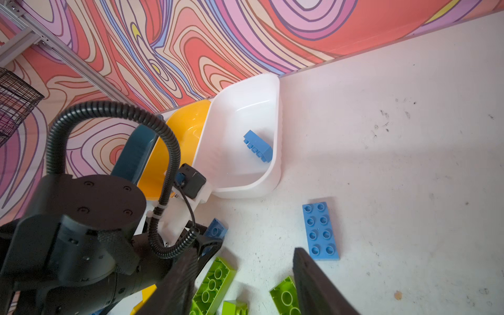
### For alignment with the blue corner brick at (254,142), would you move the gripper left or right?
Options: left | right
right

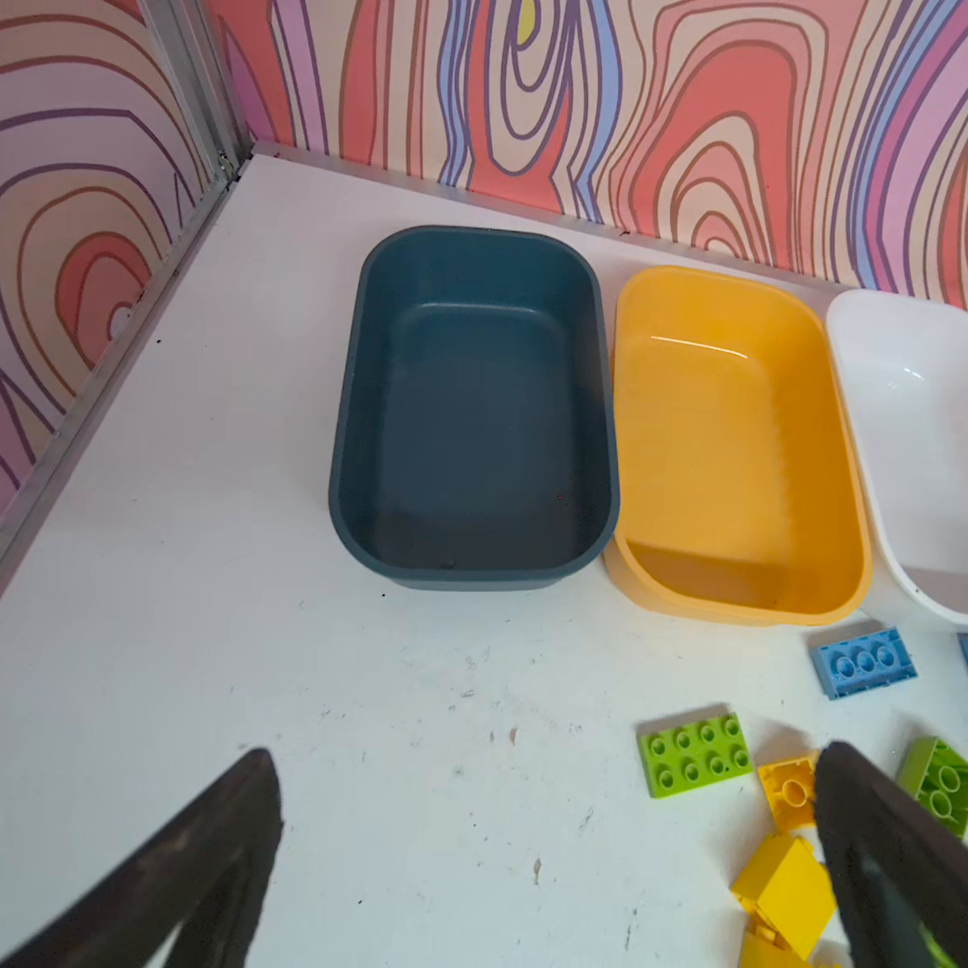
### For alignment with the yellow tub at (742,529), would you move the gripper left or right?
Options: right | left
right

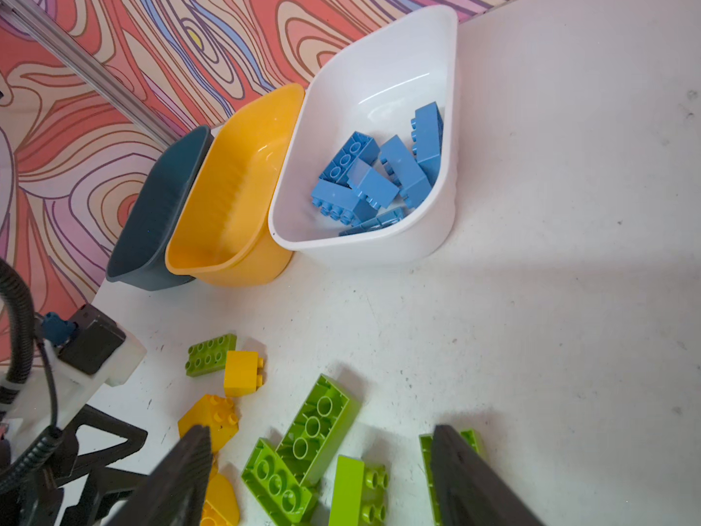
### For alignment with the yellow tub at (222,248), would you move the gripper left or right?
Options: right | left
left

